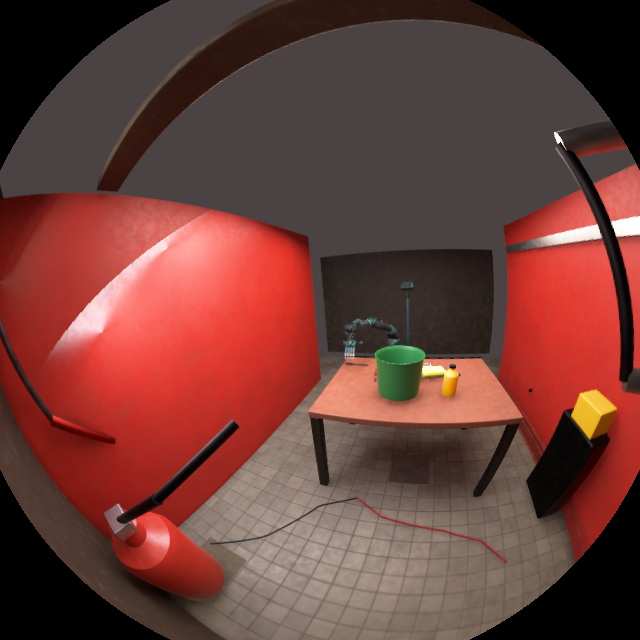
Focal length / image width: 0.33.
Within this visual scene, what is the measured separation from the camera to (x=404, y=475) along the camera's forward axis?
1405 mm

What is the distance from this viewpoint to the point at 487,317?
3398 millimetres

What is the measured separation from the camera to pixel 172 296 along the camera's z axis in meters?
1.17

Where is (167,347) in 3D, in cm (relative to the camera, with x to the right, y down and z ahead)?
(-99.3, 17.9, 113.1)

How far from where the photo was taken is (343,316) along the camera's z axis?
15.076ft

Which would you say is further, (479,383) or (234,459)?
(234,459)

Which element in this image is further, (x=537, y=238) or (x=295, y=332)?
(x=295, y=332)

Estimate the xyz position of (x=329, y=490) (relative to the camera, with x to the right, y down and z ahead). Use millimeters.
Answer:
(79, 1420, 1374)

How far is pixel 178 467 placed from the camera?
1036mm

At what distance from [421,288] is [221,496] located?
442.1 cm

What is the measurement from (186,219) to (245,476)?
222.5cm

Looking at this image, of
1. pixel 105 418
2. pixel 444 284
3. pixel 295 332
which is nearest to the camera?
pixel 105 418

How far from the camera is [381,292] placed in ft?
13.71

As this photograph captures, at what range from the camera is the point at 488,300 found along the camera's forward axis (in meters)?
3.33

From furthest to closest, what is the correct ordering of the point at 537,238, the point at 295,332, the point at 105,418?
the point at 295,332
the point at 537,238
the point at 105,418

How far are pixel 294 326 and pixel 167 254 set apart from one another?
183.2 cm

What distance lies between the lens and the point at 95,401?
617 millimetres

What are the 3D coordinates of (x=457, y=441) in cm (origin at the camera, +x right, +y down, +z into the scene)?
(142.0, 125.5, 162.4)

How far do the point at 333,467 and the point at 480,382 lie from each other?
1.47 metres

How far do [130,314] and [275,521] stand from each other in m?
1.73

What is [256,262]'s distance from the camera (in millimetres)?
2008

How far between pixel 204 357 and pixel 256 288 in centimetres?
87.6

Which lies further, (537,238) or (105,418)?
(537,238)
